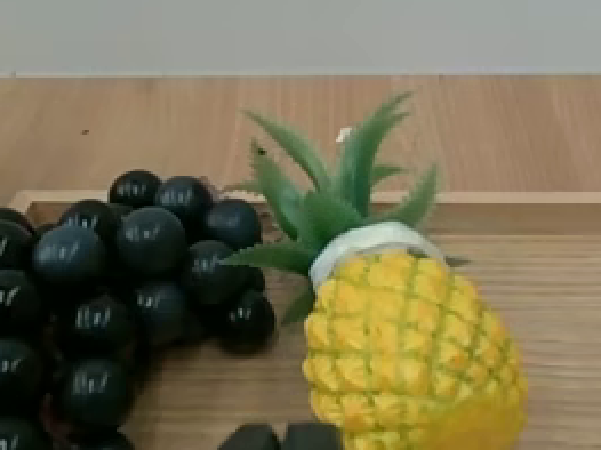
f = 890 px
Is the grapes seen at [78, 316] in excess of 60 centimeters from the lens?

no

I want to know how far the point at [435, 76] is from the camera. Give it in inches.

19.0 inches

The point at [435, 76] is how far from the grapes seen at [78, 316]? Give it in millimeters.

286 millimeters

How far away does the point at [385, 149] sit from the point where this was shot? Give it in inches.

16.6 inches

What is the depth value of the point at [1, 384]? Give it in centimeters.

23.5 centimeters

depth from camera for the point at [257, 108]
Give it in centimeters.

46.2 centimeters

